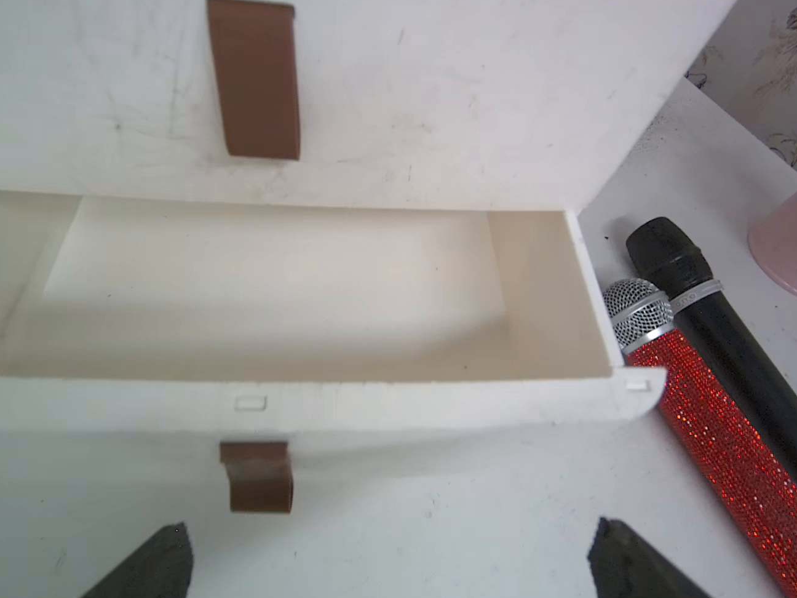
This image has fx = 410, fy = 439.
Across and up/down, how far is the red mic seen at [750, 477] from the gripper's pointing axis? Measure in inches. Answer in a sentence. In gripper coordinates, pointing the fingers straight at the red mic seen at [750, 477] calls for a shift of 8.7in to the right and 4.5in down.
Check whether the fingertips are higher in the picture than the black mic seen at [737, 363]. No.
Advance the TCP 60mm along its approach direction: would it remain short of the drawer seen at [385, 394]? no
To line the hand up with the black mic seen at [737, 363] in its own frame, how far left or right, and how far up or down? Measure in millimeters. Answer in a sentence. To line the gripper up with the black mic seen at [737, 363] in its own frame, it should move 246mm to the right and 78mm down.
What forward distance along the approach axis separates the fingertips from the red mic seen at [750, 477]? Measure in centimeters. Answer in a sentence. The forward offset of the red mic seen at [750, 477] from the gripper's fingertips along the approach axis is 12.2cm.
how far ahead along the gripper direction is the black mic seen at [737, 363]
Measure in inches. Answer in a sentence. Measured along the approach axis, the fingertips are short of the black mic seen at [737, 363] by 7.3in.
